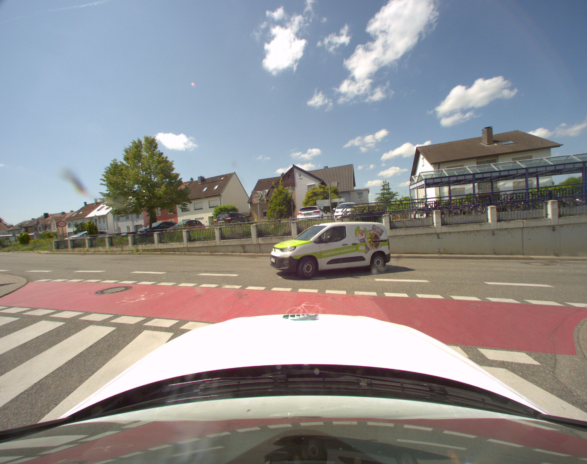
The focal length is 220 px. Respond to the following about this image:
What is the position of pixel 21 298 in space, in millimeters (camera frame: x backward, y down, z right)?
(-5294, 1610, -6659)

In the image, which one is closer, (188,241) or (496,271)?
(496,271)

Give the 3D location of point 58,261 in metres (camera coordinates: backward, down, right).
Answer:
(-13.57, 1.86, -14.75)

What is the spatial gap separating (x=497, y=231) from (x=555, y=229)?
8.06 ft

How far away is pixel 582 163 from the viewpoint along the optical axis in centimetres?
1247

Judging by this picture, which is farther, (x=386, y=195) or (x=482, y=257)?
(x=386, y=195)

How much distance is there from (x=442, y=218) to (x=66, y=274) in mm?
17148

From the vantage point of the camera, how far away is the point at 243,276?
7.41 m

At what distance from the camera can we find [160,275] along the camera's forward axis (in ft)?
25.3

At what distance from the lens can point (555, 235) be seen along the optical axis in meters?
10.7

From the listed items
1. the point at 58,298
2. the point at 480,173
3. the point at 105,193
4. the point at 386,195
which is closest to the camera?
the point at 58,298

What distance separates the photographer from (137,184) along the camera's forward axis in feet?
55.3

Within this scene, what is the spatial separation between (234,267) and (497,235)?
13004mm

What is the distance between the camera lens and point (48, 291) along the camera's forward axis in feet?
19.4

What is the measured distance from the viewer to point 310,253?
7.06 meters

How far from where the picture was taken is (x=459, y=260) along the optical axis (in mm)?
10545

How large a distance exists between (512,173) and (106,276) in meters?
20.9

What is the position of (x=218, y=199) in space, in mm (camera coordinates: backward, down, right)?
(-39826, -5579, -14275)

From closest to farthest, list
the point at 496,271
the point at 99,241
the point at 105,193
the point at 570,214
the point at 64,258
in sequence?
the point at 496,271
the point at 570,214
the point at 64,258
the point at 105,193
the point at 99,241

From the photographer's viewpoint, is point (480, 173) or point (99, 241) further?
point (99, 241)

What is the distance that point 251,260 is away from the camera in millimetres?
11216

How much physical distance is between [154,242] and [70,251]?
994cm

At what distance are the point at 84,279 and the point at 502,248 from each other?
18.0 metres
